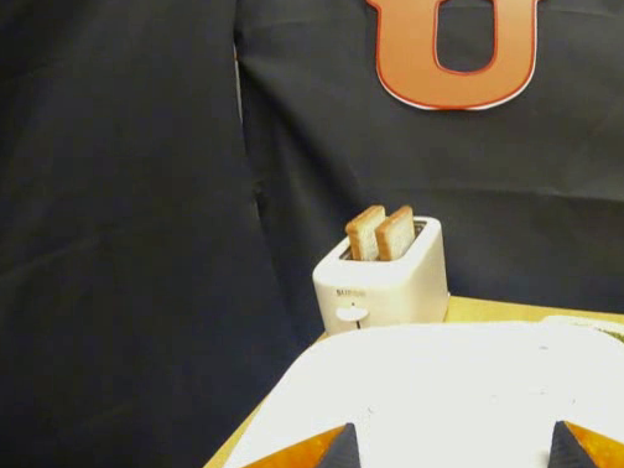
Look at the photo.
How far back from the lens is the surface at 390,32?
roughly 59.5cm
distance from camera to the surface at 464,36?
roughly 54.1cm
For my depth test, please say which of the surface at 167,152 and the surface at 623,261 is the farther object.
the surface at 167,152
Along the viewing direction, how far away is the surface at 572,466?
roughly 9.3cm
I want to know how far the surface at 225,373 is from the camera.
roughly 77.8cm
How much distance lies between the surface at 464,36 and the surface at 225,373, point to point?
roughly 83.5cm
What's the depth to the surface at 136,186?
roughly 62.7cm
